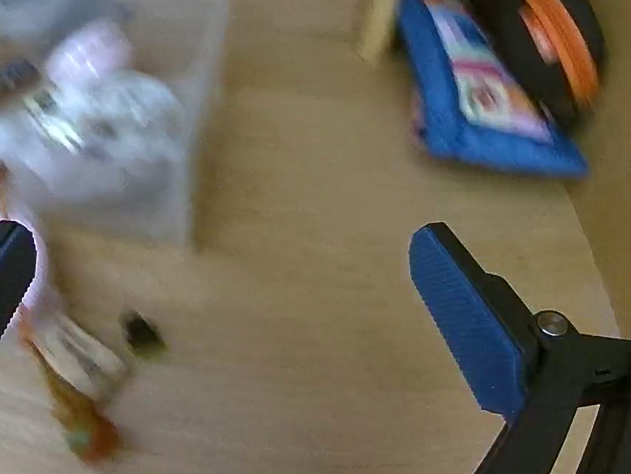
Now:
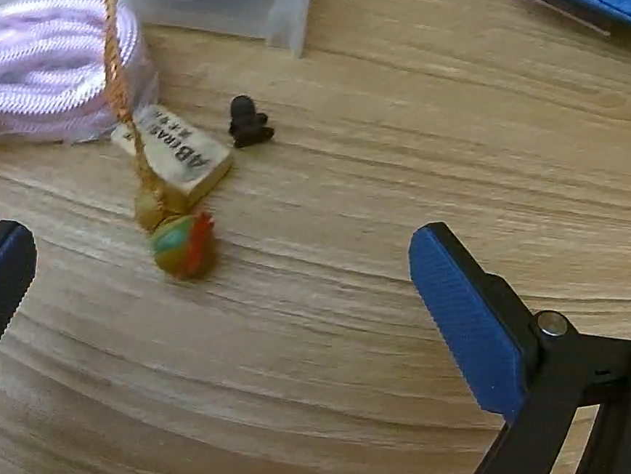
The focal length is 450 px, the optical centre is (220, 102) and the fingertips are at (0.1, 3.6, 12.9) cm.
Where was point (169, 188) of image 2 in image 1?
[76, 394]
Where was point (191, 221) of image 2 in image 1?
[96, 423]
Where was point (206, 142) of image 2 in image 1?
[105, 355]
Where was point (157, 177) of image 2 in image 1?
[65, 382]
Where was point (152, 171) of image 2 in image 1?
[61, 377]
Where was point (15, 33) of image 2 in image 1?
out of view
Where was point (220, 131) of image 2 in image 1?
[119, 339]
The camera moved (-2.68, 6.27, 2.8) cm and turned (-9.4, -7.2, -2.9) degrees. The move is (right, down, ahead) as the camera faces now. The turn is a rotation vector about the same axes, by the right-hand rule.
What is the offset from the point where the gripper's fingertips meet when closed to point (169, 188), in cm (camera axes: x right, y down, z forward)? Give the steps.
In image 1: (76, 394)
Lens distortion: too large to triangulate
Depth by eye ≈ 14.3 cm
Right of the camera = (x − centre x) × depth ÷ focal length = (169 − 220) × 14.3 ÷ 450 = -1.6 cm
Down from the camera = (y − centre y) × depth ÷ focal length = (188 − 102) × 14.3 ÷ 450 = 2.7 cm
From the fingertips = (right, down, depth) − fingertips = (-1.6, 2.7, 14.3) − (0.1, 3.6, 12.9) = (-1.7, -0.9, 1.4) cm
Would closing now pinch that exact spot? no
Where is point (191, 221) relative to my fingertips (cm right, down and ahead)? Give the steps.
In image 1: (96, 423)
Lens distortion: too large to triangulate
Depth by eye ≈ 12.7 cm
Right of the camera ≈ -0.9 cm
Down from the camera ≈ 3.5 cm
From the fingertips = (right, down, depth) − fingertips = (-0.9, 3.5, 12.7) − (0.1, 3.6, 12.9) = (-1.0, -0.1, -0.2) cm
Would closing now pinch that exact spot? yes
